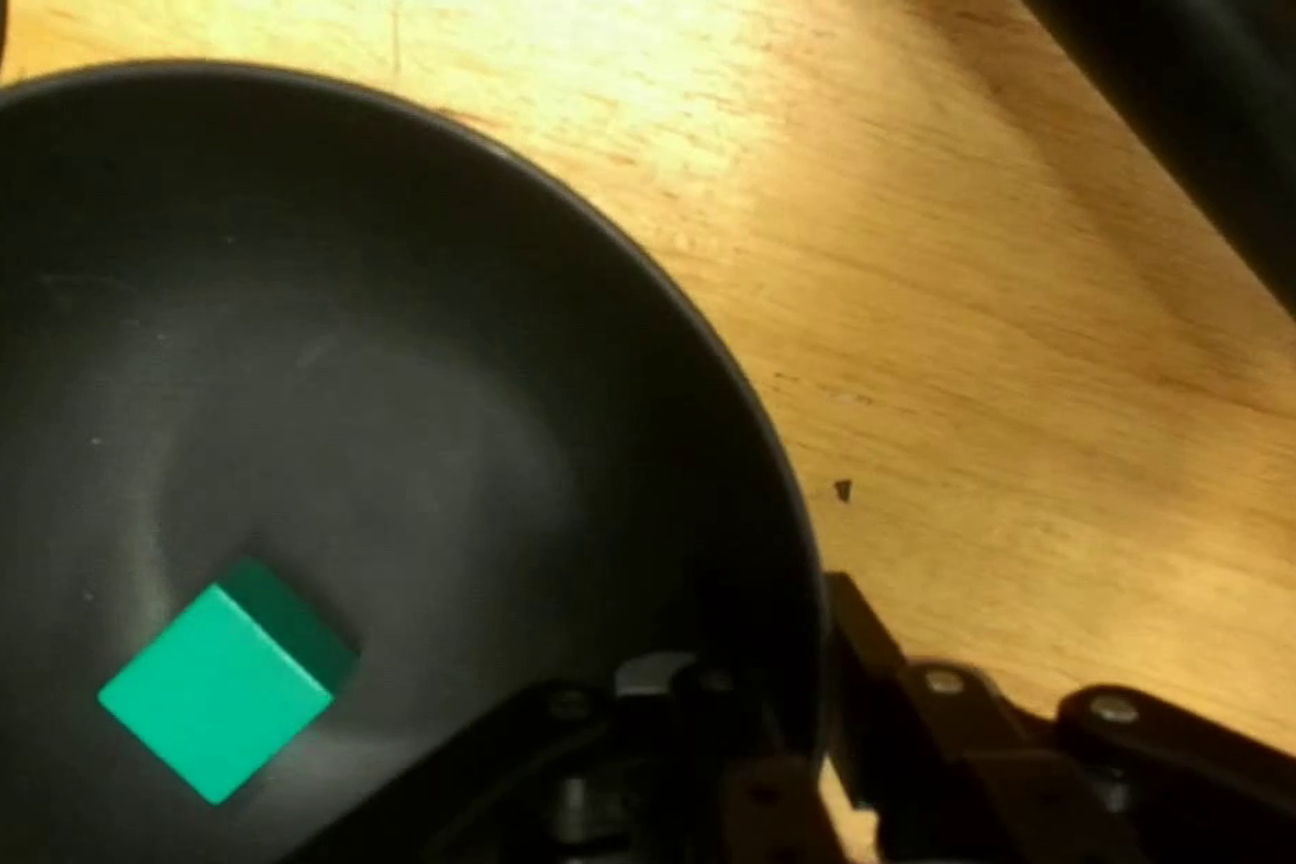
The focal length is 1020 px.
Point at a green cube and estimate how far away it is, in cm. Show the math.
Location: (214, 689)
Edges: (155, 755), (308, 607)
Apparent size = √((308 - 155)² + (755 - 607)²) = 213 px
Physical size ≈ 3.8 cm
Distance = focal length × physical size / apparent size = 1020 × 3.8 / 213 = 18.2 cm
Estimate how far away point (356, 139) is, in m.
0.133
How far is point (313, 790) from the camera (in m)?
0.203
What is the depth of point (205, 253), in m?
0.163
